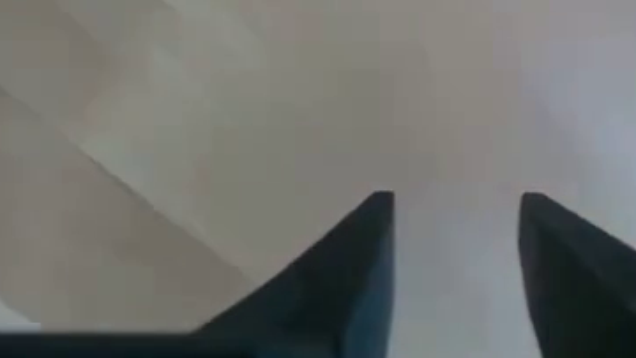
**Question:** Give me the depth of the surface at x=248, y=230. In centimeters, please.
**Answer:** 14.9 centimeters

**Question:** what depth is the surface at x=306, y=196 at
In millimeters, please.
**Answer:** 148 millimeters

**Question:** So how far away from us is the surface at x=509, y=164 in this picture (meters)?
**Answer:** 0.147 meters

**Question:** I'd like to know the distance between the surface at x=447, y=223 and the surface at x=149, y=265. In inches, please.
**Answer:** 3.0 inches

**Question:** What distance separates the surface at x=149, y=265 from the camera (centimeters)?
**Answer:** 15.1 centimeters

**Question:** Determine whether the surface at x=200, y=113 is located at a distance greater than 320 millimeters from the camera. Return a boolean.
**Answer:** false

